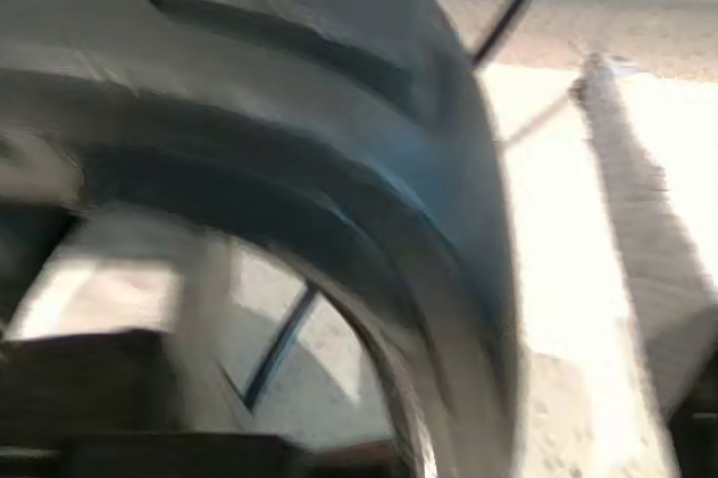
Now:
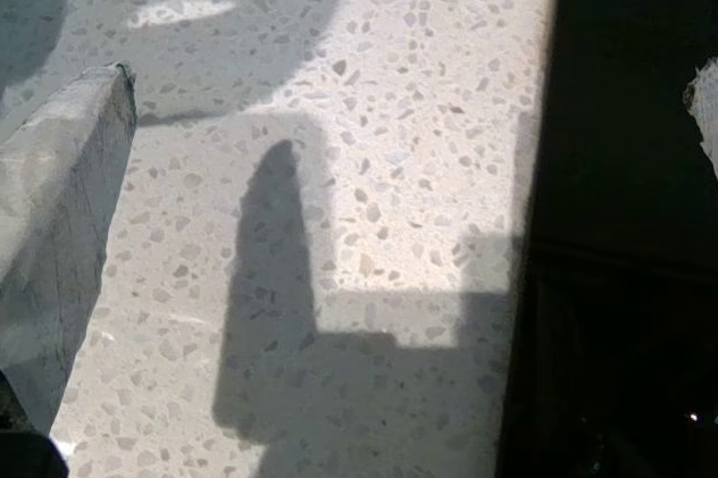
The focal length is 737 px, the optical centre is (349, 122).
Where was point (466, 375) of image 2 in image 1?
out of view
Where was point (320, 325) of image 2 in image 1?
out of view
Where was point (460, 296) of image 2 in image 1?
out of view
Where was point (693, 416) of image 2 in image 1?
out of view
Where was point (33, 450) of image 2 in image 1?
on the gripper
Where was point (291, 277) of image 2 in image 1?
out of view
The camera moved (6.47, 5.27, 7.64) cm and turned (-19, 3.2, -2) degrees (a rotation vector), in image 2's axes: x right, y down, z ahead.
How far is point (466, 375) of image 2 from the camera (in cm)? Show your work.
Match in image 1: out of view, so can't triangulate
Depth by eye ≈ 17.1 cm
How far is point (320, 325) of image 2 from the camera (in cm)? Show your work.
Match in image 1: out of view, so can't triangulate
Depth by eye ≈ 17.7 cm
